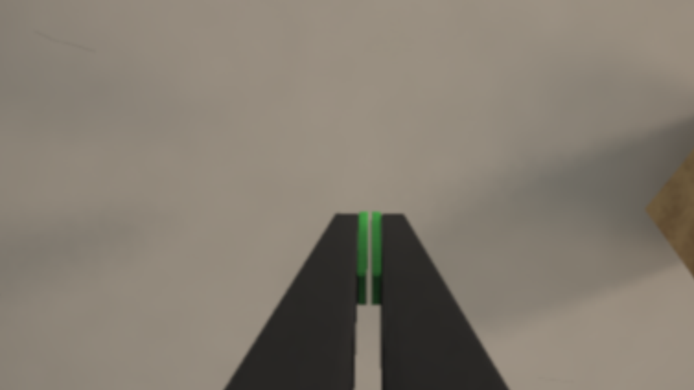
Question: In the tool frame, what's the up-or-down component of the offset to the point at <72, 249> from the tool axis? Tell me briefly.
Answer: That's 3.3 centimeters down, gripper frame.

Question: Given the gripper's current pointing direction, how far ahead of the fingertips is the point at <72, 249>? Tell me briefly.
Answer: Around 2.7 centimeters to go.

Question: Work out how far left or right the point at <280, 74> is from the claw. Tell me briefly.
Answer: 2.3 centimeters left or so.

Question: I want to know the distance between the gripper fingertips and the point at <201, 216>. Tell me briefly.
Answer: About 6.1 centimeters from the point at <201, 216>.

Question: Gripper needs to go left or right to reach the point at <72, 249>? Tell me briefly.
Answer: The answer is left.

